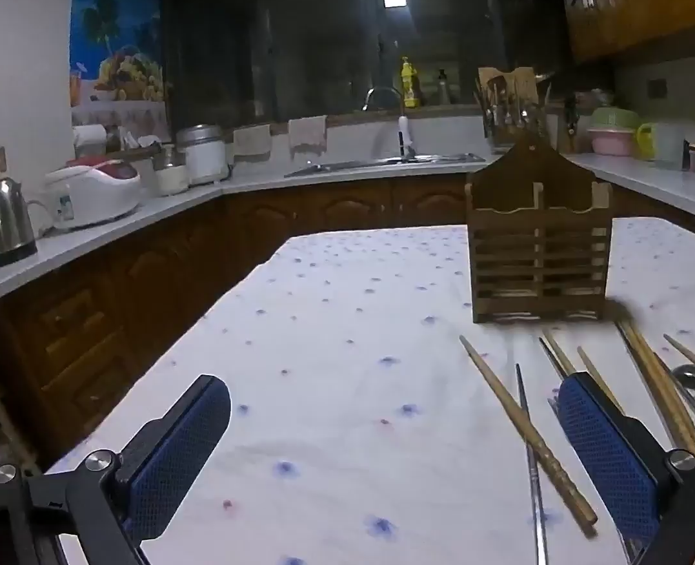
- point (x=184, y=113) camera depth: 222cm
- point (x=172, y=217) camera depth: 129cm
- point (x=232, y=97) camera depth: 215cm
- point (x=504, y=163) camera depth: 38cm
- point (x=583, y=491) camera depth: 17cm
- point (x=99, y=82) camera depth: 155cm
